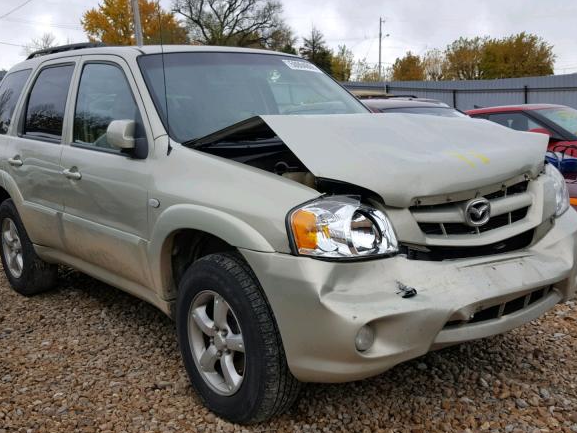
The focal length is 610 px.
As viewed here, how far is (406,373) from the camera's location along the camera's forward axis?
320 cm

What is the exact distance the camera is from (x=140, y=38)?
67.3 ft

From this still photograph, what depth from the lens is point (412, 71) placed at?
56.1 meters

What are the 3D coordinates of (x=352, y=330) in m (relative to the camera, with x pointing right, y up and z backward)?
(0.24, -0.42, -2.23)

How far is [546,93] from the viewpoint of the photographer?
22.4 m

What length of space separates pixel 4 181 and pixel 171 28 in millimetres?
38972

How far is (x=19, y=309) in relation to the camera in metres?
4.50

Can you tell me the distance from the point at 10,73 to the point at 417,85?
29.4m

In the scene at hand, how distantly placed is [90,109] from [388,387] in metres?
2.41

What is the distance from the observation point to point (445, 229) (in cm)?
253

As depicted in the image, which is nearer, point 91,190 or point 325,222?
point 325,222

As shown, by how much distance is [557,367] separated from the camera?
3.25 meters

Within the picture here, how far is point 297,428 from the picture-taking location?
2728 mm

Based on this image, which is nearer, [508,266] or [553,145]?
[508,266]

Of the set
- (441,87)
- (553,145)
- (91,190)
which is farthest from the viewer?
(441,87)

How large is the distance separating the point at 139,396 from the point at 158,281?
599mm

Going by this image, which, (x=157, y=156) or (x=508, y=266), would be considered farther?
(x=157, y=156)

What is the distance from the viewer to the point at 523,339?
3.61 m

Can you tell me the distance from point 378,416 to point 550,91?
21.3 metres

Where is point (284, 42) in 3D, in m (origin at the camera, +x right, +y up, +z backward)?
(-0.33, 14.28, -49.98)

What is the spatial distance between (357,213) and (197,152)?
2.97ft

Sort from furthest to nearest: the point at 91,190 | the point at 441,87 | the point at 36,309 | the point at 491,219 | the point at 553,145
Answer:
1. the point at 441,87
2. the point at 553,145
3. the point at 36,309
4. the point at 91,190
5. the point at 491,219

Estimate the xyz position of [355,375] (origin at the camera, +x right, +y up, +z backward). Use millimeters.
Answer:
(258, -614, -2341)
